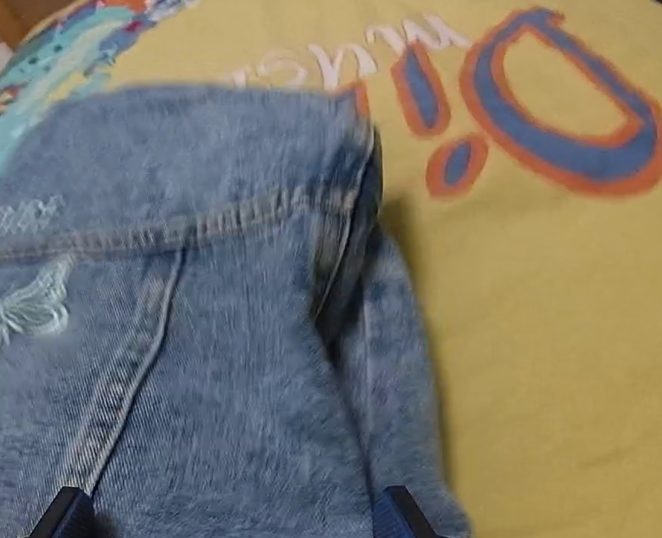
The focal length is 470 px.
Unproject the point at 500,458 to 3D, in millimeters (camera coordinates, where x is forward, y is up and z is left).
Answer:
(134, -56, -56)

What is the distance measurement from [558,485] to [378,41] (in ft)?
1.182

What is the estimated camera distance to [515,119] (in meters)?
0.245

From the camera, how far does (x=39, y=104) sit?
29.67 inches

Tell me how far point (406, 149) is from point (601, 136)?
111mm

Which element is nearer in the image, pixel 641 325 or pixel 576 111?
pixel 641 325

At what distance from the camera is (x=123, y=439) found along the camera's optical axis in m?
0.119

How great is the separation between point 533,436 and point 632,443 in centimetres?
3.6

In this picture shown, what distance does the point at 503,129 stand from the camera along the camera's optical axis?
0.242 meters

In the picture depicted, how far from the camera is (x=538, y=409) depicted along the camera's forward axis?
14.1 centimetres

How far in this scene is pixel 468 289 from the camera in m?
0.181

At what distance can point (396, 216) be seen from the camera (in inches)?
8.64

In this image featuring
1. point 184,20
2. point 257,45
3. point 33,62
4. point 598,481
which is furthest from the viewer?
point 33,62

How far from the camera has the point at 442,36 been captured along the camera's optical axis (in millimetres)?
350

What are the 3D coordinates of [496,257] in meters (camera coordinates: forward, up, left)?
(0.187, 0.007, -0.068)

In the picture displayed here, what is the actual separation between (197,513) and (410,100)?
0.865 ft

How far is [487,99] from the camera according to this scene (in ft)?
0.873

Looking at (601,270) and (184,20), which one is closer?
(601,270)

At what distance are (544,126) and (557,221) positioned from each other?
0.076 metres

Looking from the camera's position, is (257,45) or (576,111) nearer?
(576,111)

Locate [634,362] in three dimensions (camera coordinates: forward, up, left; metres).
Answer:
(0.140, -0.026, -0.109)

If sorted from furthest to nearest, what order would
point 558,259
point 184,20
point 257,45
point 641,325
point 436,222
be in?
point 184,20, point 257,45, point 436,222, point 558,259, point 641,325

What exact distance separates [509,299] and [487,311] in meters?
0.010
